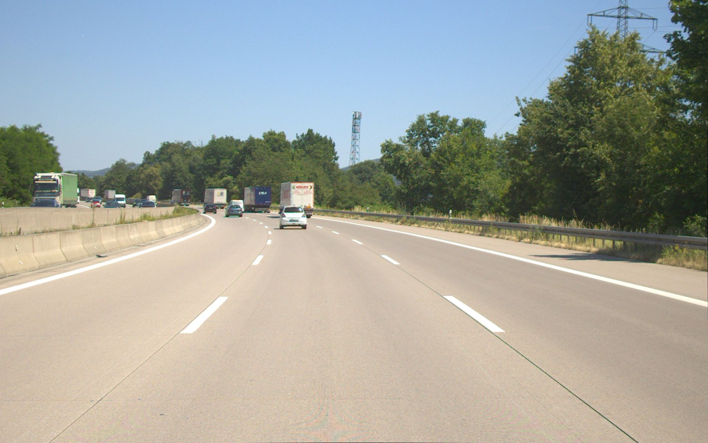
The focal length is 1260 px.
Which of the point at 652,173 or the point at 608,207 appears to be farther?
the point at 608,207

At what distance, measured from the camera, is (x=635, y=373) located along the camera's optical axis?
11605 mm

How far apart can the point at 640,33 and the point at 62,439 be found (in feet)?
197

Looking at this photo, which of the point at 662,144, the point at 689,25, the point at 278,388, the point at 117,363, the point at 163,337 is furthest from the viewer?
the point at 662,144

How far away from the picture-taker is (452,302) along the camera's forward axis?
19.9 metres

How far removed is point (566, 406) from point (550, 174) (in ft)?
189

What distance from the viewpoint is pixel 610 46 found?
62.7 m

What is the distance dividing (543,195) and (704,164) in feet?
102

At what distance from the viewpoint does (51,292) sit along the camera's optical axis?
73.2 ft

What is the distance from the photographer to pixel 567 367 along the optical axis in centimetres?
1210

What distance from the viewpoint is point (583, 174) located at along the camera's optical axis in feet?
205

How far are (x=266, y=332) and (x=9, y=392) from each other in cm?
517

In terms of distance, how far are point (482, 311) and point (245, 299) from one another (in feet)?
14.1

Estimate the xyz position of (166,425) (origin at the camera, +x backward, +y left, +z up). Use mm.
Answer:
(-8857, 1297, -1450)

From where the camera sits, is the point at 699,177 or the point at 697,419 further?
the point at 699,177

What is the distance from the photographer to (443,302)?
65.2ft

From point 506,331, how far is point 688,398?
17.7ft

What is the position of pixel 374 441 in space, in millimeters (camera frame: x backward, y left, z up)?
(-8235, -151, -1451)

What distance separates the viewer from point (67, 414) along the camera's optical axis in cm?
933

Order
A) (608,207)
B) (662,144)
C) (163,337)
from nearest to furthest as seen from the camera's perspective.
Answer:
(163,337) < (662,144) < (608,207)

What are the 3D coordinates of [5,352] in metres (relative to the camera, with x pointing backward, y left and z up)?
(-13.23, 3.63, -1.41)

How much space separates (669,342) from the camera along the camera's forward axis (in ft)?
46.3
